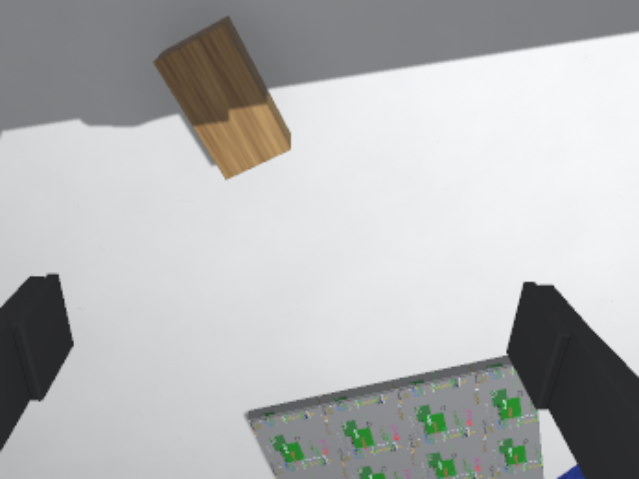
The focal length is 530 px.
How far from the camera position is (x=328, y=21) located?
262 mm

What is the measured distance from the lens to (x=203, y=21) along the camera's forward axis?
257mm

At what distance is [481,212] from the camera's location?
328 millimetres

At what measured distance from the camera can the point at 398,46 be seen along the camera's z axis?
0.271 m

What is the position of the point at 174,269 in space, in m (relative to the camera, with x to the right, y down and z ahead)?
(-0.093, 0.019, 0.336)

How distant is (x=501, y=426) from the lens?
1.373ft

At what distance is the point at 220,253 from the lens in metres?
0.331

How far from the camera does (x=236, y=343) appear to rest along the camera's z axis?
37.2 cm

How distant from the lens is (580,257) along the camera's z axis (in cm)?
35.0

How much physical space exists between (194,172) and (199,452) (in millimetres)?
248

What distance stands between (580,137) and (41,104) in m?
0.298

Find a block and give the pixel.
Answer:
[225,98]

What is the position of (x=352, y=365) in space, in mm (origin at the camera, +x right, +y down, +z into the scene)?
(23, 90, 390)

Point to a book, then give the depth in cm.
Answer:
(402, 443), 42.3 cm
